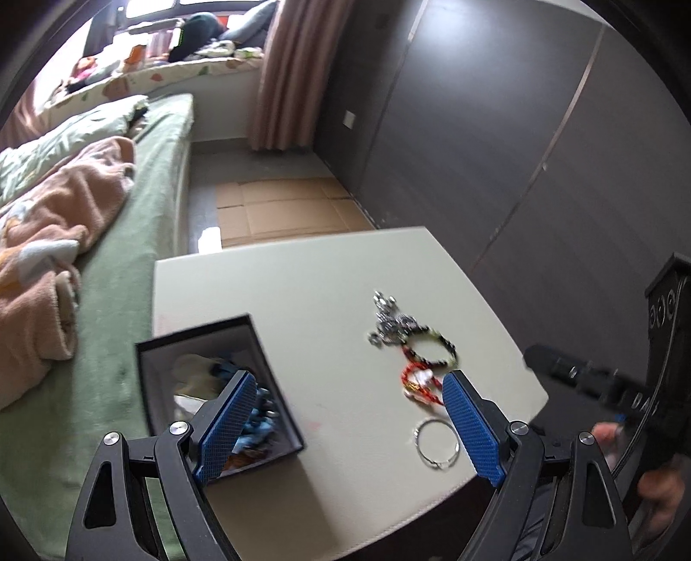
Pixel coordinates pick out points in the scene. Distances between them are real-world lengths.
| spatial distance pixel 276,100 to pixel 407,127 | 824 millimetres |
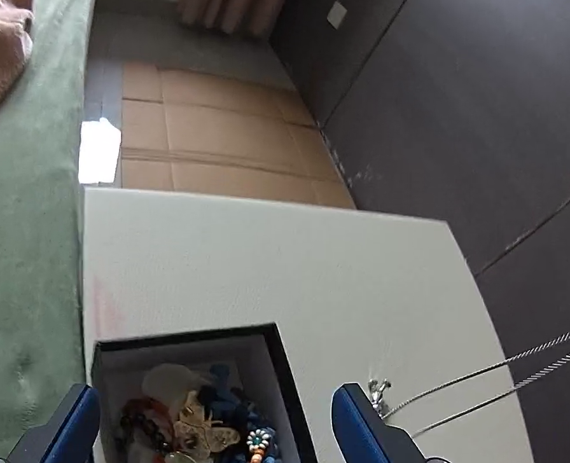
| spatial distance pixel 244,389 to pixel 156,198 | 176 millimetres |
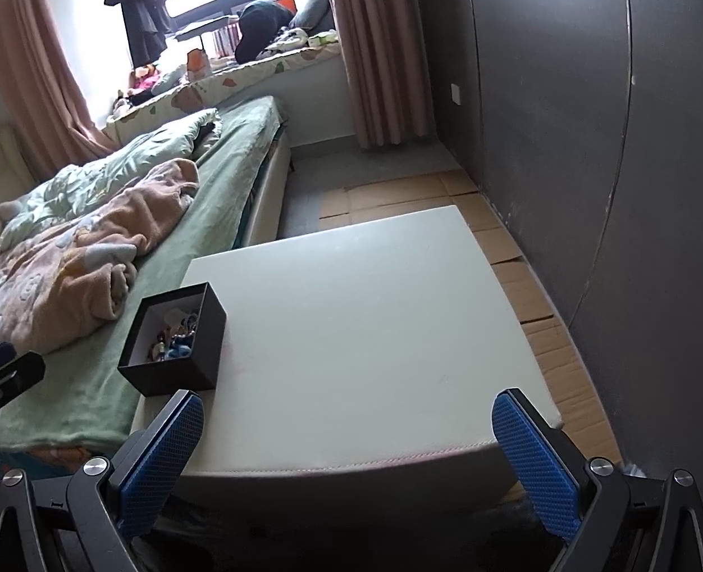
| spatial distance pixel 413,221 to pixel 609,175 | 427 millimetres |
